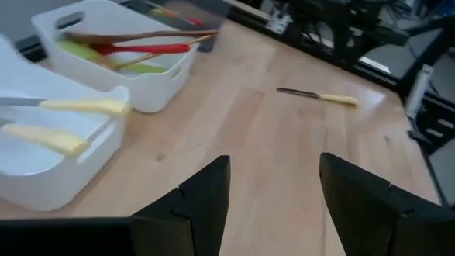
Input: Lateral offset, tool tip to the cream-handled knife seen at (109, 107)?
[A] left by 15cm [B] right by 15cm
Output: A
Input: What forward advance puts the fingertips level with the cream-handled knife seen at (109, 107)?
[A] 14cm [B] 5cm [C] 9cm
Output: A
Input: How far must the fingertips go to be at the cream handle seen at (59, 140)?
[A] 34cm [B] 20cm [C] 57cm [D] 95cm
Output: B
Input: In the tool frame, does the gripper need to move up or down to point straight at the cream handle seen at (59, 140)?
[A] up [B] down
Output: B
